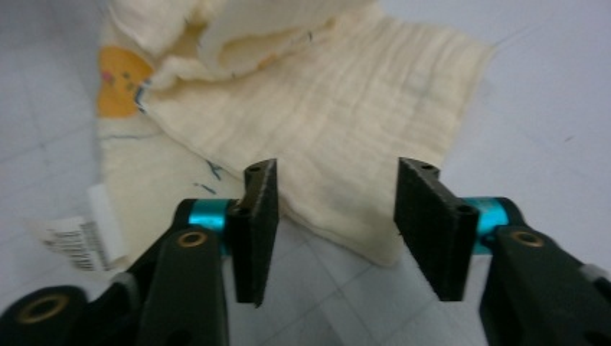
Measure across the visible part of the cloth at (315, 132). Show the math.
Real size ≈ 15.0 cm
Edges: (100, 126), (451, 137)
Size in pixels = √((451 − 100)² + (137 − 126)²) = 351 px
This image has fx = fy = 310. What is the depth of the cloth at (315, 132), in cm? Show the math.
Depth = focal length × real size ÷ size in pixels = 310 × 15.0 ÷ 351 = 13.2 cm
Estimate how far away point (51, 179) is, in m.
0.122
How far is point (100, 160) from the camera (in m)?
0.127
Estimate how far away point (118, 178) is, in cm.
12.2
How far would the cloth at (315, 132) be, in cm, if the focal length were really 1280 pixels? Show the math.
Depth = focal length × real size ÷ size in pixels = 1280 × 15.0 ÷ 351 = 54.7 cm
